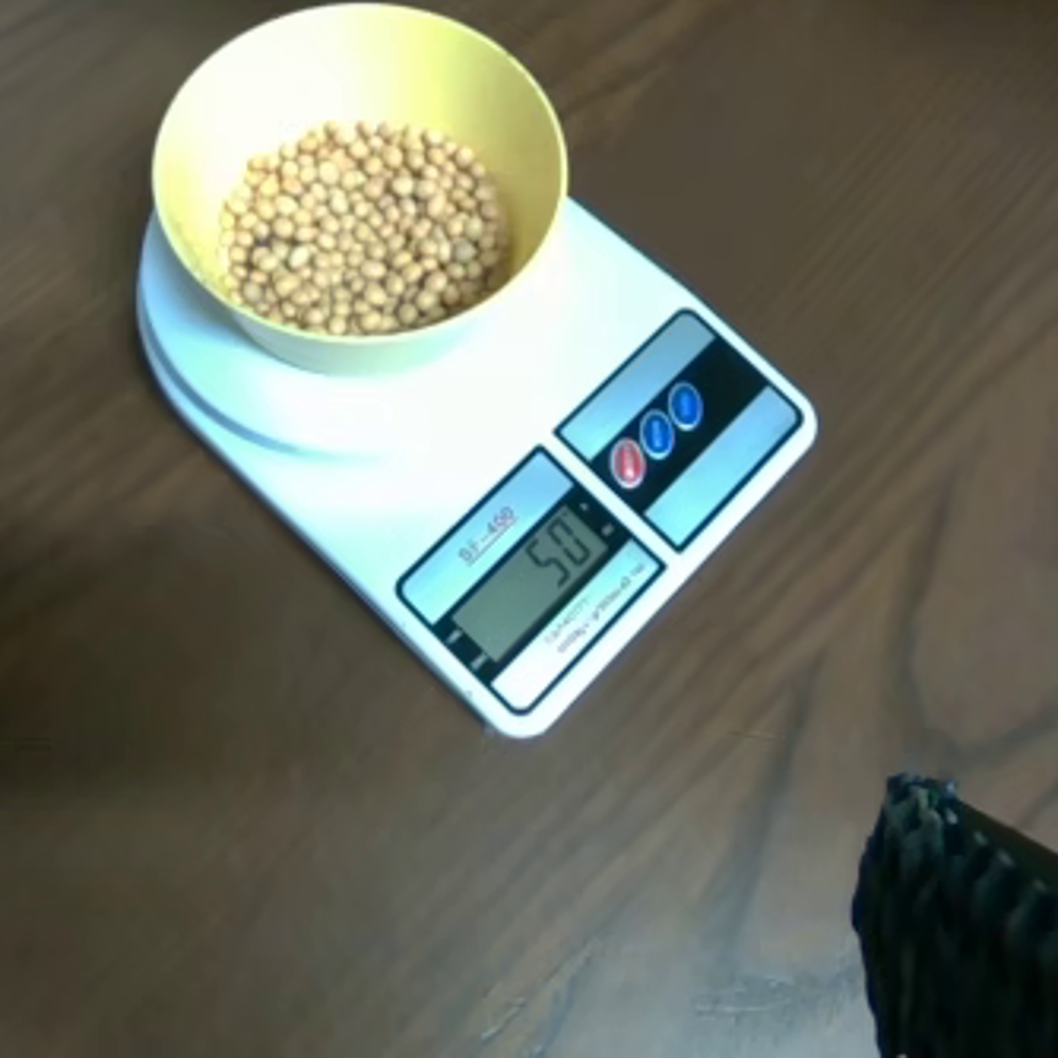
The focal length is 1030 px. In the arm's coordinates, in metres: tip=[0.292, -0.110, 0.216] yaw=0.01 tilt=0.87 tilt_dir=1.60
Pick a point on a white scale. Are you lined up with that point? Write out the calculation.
White scale: pixel (517, 483)
Spot straight below the gripper: (401, 911)
Gap right in the image ≈ 0.036 m
Gap up in the image ≈ 0.125 m
Image right, in the arm's axes = (cos(yaw), sin(yaw)) = (cos(0.01), sin(0.01)) = (1.000, 0.010)
Image up, in the arm's axes = (-sin(yaw), cos(yaw)) = (-0.010, 1.000)
Move = gap right · image right + gap up · image up = 0.036 · (1.000, 0.010) + 0.125 · (-0.010, 1.000) = (0.035, 0.125) m
New position = tip + move = (0.292, -0.110) + (0.035, 0.125) = (0.327, 0.015) m
Distance to move = √(0.035² + 0.125²) = 0.130 m
Lined up (within 0.02 m)? 0.130 ≥ 0.02, so no
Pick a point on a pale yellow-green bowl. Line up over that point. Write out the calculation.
Pale yellow-green bowl: pixel (350, 61)
Spot straight below the gripper: (401, 911)
Gap right in the image ≈ -0.018 m
Gap up in the image ≈ 0.248 m
Image right, in the arm's axes = (cos(yaw), sin(yaw)) = (cos(0.01), sin(0.01)) = (1.000, 0.010)
Image up, in the arm's axes = (-sin(yaw), cos(yaw)) = (-0.010, 1.000)
Move = gap right · image right + gap up · image up = -0.018 · (1.000, 0.010) + 0.248 · (-0.010, 1.000) = (-0.020, 0.248) m
New position = tip + move = (0.292, -0.110) + (-0.020, 0.248) = (0.272, 0.138) m
Distance to move = √((-0.020)² + 0.248²) = 0.249 m
Lined up before the move (within 0.02 m)? 0.249 ≥ 0.02, so no
